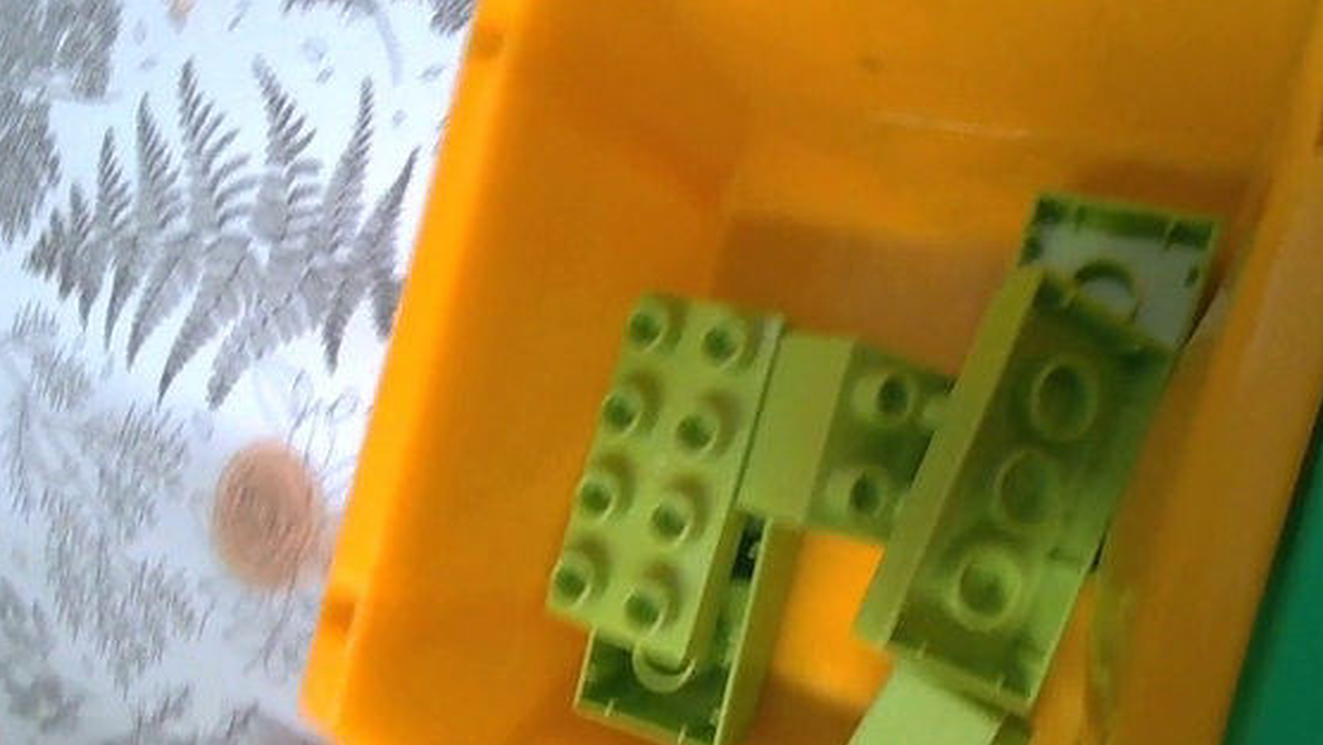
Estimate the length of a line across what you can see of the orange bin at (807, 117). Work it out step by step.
Actual size: about 11.8 cm
Opposite edges: (407, 288), (1282, 518)
Apparent size = sqrt((1282 - 407)^2 + (518 - 288)^2) = 905 px
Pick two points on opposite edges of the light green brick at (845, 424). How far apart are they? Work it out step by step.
Actual size: about 2.9 cm
Opposite edges: (815, 524), (869, 349)
Apparent size = sqrt((869 - 815)^2 + (524 - 349)^2) = 183 px
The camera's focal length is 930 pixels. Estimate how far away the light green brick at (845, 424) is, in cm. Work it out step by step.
Distance from the camera = focal length * actual size / apparent size = 930 * 2.9 / 183 = 14.7 cm
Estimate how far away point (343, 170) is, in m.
0.250
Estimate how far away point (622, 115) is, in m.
0.162
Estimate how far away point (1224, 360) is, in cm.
9.8
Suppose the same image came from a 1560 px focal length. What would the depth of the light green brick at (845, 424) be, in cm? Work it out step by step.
Distance from the camera = focal length * actual size / apparent size = 1560 * 2.9 / 183 = 24.7 cm
